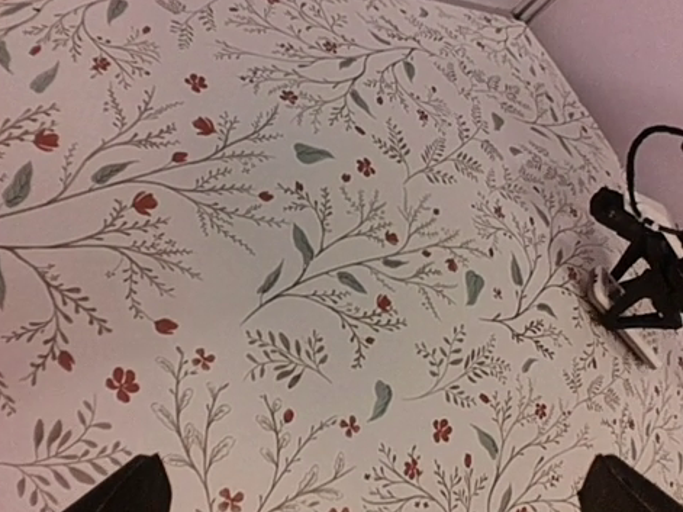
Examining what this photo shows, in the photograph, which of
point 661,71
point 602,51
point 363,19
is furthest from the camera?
point 602,51

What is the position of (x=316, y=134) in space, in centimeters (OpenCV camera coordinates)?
(-1.9, -9.2, 36.5)

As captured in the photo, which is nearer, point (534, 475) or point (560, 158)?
point (534, 475)

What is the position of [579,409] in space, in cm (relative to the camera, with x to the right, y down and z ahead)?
(20.3, 13.5, 37.9)

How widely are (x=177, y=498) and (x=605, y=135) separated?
2.566ft

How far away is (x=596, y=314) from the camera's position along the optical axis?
0.450 metres

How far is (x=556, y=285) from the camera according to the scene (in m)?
0.435

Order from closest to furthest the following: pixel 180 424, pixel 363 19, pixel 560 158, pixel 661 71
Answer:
pixel 180 424, pixel 363 19, pixel 560 158, pixel 661 71

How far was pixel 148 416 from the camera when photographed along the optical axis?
22.6 centimetres

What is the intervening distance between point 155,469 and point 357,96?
0.366m

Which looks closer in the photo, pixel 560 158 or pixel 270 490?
pixel 270 490

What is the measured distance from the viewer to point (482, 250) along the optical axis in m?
0.401

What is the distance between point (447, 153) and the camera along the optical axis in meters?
0.435

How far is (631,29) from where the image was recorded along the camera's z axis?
63.5 cm

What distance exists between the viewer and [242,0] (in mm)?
392

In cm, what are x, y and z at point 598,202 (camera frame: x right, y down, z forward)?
(22.0, -4.5, 38.4)

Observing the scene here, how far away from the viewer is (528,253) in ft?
1.420

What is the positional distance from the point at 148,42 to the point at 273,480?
0.303 metres

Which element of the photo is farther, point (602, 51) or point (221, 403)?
point (602, 51)

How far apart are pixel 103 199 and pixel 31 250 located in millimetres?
52

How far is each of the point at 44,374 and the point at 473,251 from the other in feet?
1.051

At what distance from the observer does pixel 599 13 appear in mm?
667

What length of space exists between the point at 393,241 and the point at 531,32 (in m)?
0.563
